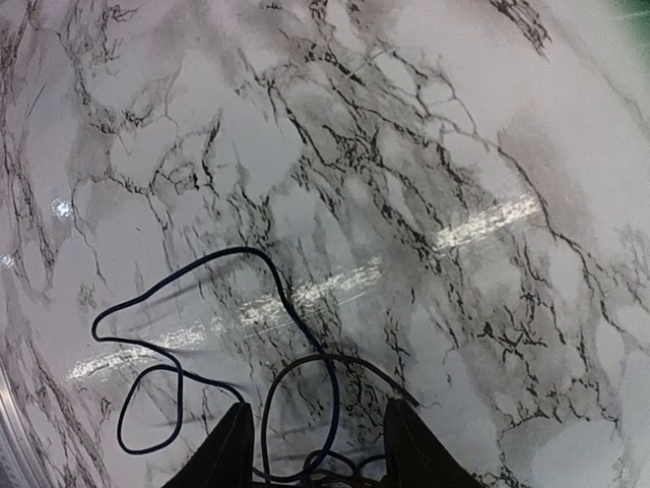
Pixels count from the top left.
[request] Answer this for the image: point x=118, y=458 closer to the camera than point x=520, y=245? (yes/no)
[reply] No
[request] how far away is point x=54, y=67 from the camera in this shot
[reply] Roughly 17.3 cm
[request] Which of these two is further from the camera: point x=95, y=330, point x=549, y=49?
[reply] Point x=95, y=330
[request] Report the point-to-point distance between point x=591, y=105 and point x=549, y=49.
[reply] Roughly 2.7 cm
